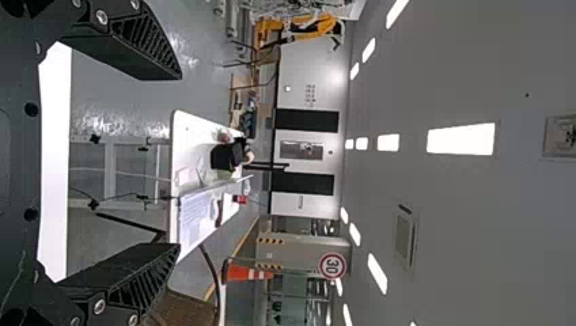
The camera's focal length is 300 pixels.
Input: Depth to the spot at pixel column 481, row 101, please. I need it in cm.
Output: 256 centimetres
Input: From the camera, how far is the spot at pixel column 204, row 116? I need it in cm.
Output: 341 centimetres
Input: I need to know which is nearer the camera, the spot at pixel column 136, row 235 or the spot at pixel column 266, row 167.
Output: The spot at pixel column 136, row 235
